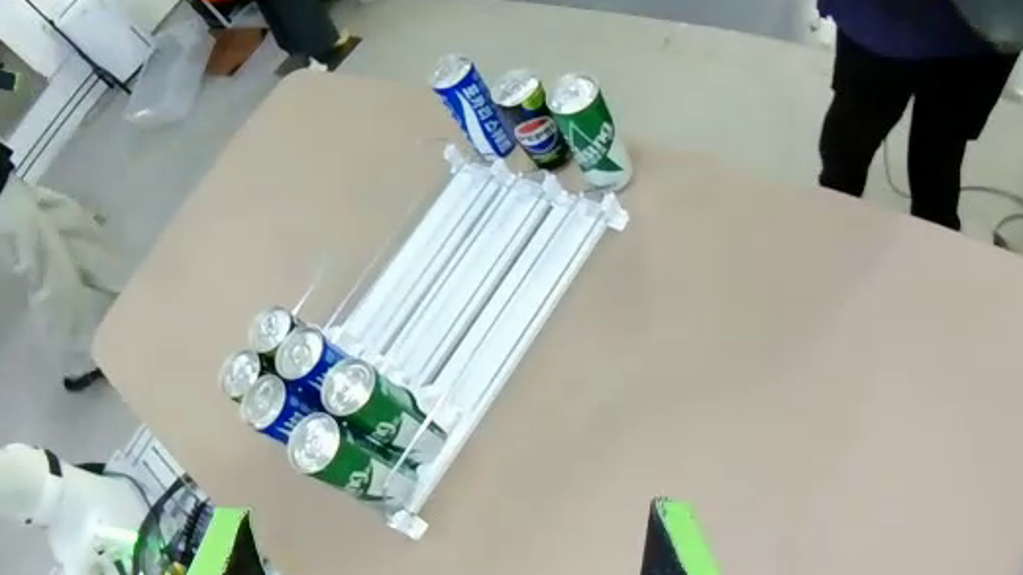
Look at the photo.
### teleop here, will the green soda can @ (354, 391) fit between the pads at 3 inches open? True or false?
true

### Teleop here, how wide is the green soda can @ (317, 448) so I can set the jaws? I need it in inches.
1.7

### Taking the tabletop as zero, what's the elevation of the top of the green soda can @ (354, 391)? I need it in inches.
5.7

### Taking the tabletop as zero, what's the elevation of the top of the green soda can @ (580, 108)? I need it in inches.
5.3

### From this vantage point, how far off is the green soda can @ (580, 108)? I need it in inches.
25.0

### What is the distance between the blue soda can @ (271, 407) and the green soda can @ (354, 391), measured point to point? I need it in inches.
3.4

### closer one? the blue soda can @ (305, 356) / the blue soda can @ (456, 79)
blue soda can @ (305, 356)

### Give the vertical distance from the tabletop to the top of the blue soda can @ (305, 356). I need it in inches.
5.7

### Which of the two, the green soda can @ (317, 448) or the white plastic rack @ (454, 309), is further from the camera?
white plastic rack

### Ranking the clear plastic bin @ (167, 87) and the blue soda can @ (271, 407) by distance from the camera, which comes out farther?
clear plastic bin

